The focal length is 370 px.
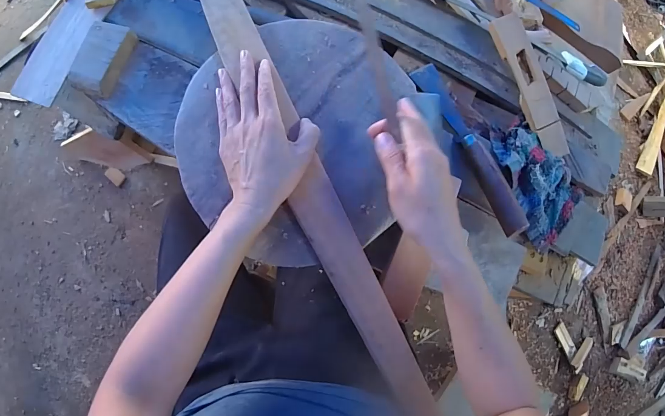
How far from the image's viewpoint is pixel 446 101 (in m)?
0.466

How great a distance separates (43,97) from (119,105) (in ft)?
0.418

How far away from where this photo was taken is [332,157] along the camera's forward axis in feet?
1.367

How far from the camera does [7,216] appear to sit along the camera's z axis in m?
0.963

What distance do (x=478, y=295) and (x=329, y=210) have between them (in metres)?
0.167

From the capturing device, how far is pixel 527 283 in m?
0.530

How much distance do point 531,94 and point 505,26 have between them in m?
0.102

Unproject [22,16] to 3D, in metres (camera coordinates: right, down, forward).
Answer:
(-1.385, -0.817, 1.063)

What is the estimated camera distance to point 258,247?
39.4cm

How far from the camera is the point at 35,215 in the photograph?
0.989 meters

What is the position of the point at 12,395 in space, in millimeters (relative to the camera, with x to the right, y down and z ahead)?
(-1136, 752, 858)

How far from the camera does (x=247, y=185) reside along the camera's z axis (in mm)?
354

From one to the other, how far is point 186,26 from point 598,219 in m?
0.696

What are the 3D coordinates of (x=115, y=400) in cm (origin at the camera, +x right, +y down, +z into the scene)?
(-15.7, 15.1, 21.9)

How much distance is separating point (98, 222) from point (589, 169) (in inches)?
50.03

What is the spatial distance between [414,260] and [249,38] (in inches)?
12.65

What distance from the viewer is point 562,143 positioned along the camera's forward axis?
0.470m

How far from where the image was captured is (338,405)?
1.125 ft
